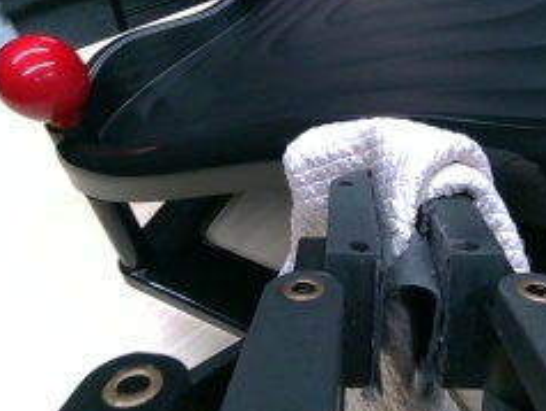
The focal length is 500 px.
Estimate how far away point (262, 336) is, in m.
0.063
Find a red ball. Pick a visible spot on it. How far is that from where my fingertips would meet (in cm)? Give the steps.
Where the fingertips would meet: at (393, 217), depth ≈ 11.2 cm
Red ball: at (40, 74), depth ≈ 17.4 cm
Forward = object depth − fingertip depth = 17.4 − 11.2 = 6.2 cm
Right of the fingertips ≈ -11.9 cm
Down from the fingertips ≈ -4.7 cm
Straight-line distance = √(forward² + right² + down²) = √(6.2² + (-11.9)² + (-4.7)²) = 14.2 cm
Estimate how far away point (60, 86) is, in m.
0.178
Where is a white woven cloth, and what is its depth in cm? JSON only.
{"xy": [427, 164], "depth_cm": 10.0}
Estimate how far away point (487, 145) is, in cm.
12.1
